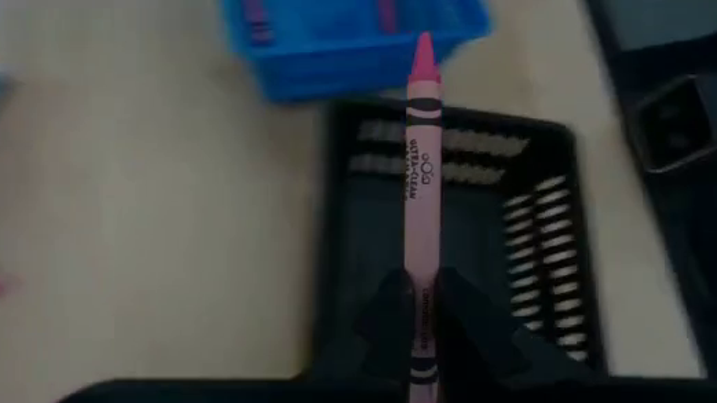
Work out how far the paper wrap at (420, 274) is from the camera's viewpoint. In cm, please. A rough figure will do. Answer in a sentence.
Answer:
The paper wrap at (420, 274) appears at a camera distance of 10 centimeters.
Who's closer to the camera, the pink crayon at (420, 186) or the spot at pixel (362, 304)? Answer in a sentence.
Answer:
Between the pink crayon at (420, 186) and the spot at pixel (362, 304), the one more in the foreground is the pink crayon at (420, 186).
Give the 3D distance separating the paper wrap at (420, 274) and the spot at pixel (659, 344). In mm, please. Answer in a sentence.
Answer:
The 3D distance between the paper wrap at (420, 274) and the spot at pixel (659, 344) comes to 196 millimeters.
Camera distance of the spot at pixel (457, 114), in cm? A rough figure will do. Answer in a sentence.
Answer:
The spot at pixel (457, 114) has a depth from the camera of 19 centimeters.
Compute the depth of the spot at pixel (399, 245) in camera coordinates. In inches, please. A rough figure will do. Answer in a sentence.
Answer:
From where the picture was taken, the spot at pixel (399, 245) is about 8 inches away.
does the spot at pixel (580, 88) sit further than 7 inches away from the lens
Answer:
Yes.
